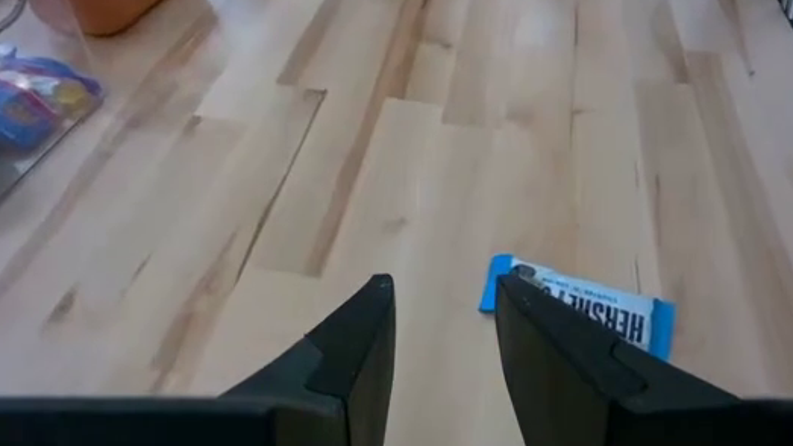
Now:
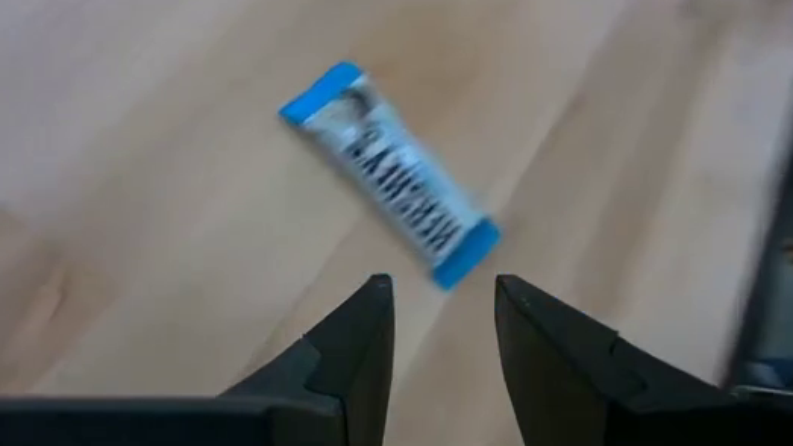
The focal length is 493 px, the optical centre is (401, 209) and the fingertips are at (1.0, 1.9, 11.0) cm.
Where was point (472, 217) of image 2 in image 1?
[646, 304]
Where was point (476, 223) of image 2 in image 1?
[652, 307]
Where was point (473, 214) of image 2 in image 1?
[645, 301]
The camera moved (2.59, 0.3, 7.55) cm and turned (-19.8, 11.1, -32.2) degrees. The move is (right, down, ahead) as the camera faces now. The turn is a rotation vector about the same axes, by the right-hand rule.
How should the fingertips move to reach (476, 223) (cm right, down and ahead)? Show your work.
Match in image 1: (652, 307)
Lens distortion: small
With the camera's turn undone = (652, 307) rotated by (19.8, -11.1, 32.2) degrees = (502, 224)
Shift in x = 502 − 476 = 26 px
Pixels from centre = 502 − 401 = 101 px
Depth = (focal length × move right − pixels from centre × move ahead) ÷ shift = (493 × 2.59 − 101 × 7.55) ÷ 26 = (1276.87 − 762.55) ÷ 26 = 514.32 ÷ 26 = 19.8 cm
Right of the camera = (x − centre x) × depth ÷ focal length = (476 − 401) × 19.8 ÷ 493 = 3.0 cm
Down from the camera = (y − centre y) × depth ÷ focal length = (223 − 209) × 19.8 ÷ 493 = 0.6 cm
From the fingertips = (right, down, depth) − fingertips = (3.0, 0.6, 19.8) − (1.0, 1.9, 11.0) = (2.0, -1.3, 8.8) cm
Between the fingers? no
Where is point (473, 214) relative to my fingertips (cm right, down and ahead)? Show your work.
Match in image 1: (645, 301)
Lens distortion: small, but the point shifts too little to triangulate reliably
Depth by eye ≈ 19.0 cm
Right of the camera = (x − centre x) × depth ÷ focal length = (473 − 401) × 19.0 ÷ 493 = 2.8 cm
Down from the camera = (y − centre y) × depth ÷ focal length = (214 − 209) × 19.0 ÷ 493 = 0.2 cm
From the fingertips = (right, down, depth) − fingertips = (2.8, 0.2, 19.0) − (1.0, 1.9, 11.0) = (1.8, -1.7, 8.0) cm
Between the fingers? no
